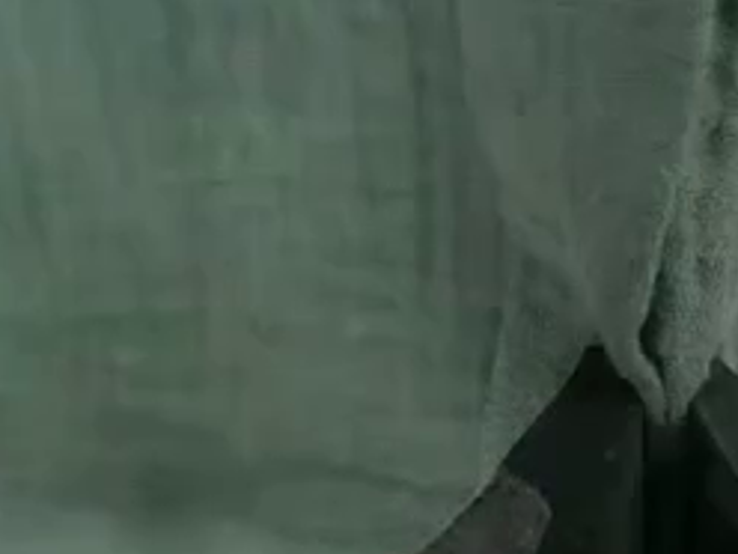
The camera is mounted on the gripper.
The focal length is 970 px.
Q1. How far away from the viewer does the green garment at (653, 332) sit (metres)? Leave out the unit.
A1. 0.101

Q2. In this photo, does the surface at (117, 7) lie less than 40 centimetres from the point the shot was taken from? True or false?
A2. true

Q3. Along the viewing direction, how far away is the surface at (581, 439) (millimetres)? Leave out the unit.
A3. 80

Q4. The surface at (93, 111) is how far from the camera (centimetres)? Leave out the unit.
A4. 17.3

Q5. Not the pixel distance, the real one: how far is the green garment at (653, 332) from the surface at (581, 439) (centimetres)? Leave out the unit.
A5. 2.6

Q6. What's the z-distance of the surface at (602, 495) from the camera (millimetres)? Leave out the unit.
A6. 70

